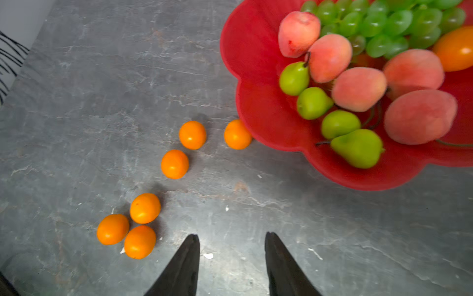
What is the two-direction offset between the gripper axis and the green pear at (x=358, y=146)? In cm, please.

Aligning the claw with the green pear at (x=358, y=146) in the gripper's frame takes 10.1 cm right and 2.9 cm up.

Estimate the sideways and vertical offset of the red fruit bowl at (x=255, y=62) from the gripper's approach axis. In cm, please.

It's 2.5 cm right and 8.4 cm up in the gripper's frame.

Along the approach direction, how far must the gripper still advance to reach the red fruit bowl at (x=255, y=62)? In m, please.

0.147 m ahead.

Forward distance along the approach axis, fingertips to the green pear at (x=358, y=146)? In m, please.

0.057 m forward.

